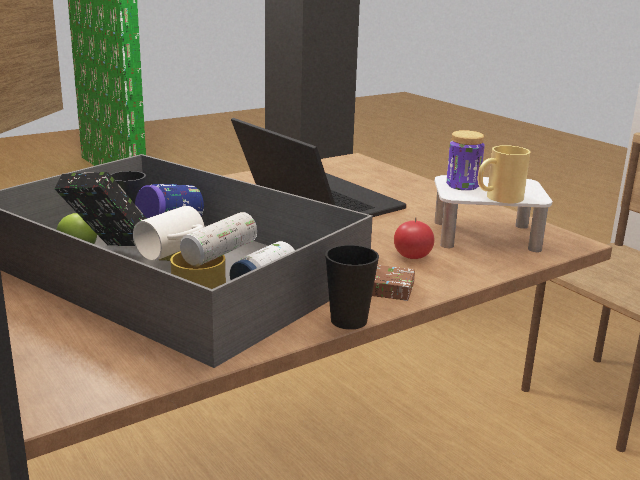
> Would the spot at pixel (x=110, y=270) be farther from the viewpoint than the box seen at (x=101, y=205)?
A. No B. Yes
A. No
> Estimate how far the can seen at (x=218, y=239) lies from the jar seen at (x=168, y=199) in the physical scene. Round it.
1 ft
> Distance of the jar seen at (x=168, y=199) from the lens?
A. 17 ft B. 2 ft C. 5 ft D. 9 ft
C. 5 ft
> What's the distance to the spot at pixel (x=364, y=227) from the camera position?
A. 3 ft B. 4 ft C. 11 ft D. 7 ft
B. 4 ft
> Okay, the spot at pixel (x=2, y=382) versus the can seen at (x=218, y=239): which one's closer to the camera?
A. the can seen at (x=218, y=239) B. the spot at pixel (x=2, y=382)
B. the spot at pixel (x=2, y=382)
